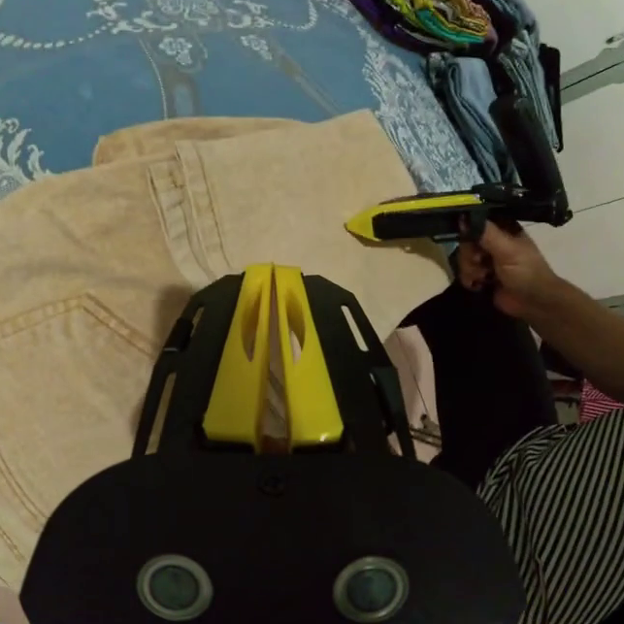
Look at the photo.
Query: What is the depth value of the surface at 32,301?
A. 12.2 cm B. 8.6 cm
Result: A
Query: Which is more close to camera, the surface at 446,142 or the surface at 270,42?
A. the surface at 446,142 B. the surface at 270,42
Result: B
Query: checking depth order, the surface at 386,49 or the surface at 113,194 nearer the camera?
A. the surface at 386,49 B. the surface at 113,194
Result: B
Query: How far off is the surface at 113,194 from the surface at 213,209?
A. 4.3 cm B. 18.8 cm C. 9.0 cm D. 39.4 cm
Result: C
Query: What's the depth of the surface at 213,209 in this frame?
A. 22.1 cm B. 40.3 cm
Result: A
